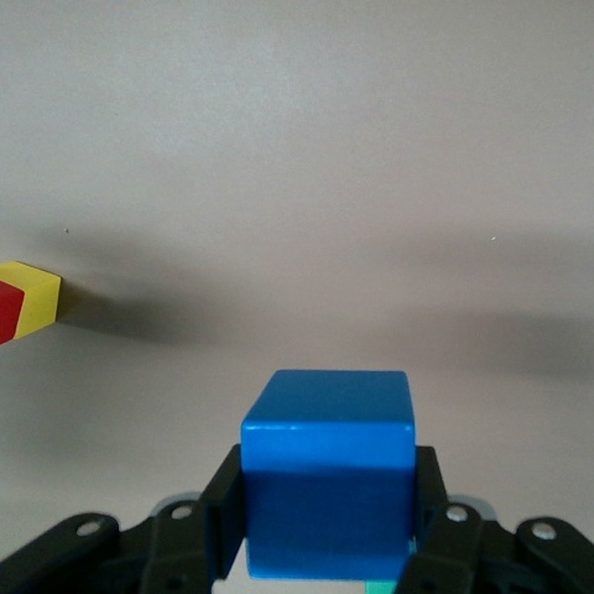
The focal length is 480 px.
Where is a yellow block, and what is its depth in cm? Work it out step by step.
Position in the image: (38, 285)
Endpoints: (14, 261), (45, 324)
Size in the image = sqrt((45 - 14)**2 + (324 - 261)**2) = 70 px
Actual size ~ 6.6 cm
Distance = focal length * actual size / size in the image = 480 * 6.6 / 70 = 45.3 cm
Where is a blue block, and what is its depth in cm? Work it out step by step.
Position in the image: (328, 436)
Endpoints: (244, 473), (414, 476)
Size in the image = sqrt((414 - 244)**2 + (476 - 473)**2) = 170 px
Actual size ~ 4.7 cm
Distance = focal length * actual size / size in the image = 480 * 4.7 / 170 = 13.3 cm
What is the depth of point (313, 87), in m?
0.387
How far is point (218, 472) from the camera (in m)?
0.136
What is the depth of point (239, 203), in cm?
41.8
